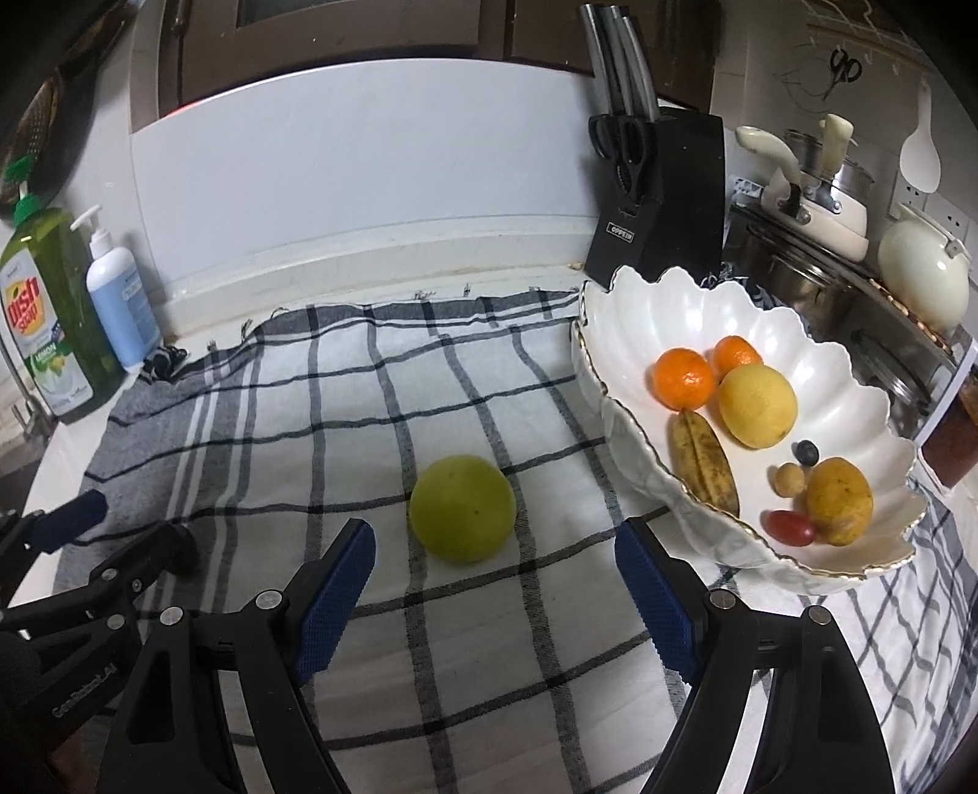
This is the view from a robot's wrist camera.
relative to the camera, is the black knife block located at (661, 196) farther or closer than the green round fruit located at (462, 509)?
farther
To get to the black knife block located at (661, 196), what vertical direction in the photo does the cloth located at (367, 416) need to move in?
up
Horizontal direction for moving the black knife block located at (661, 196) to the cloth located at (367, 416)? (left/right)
left
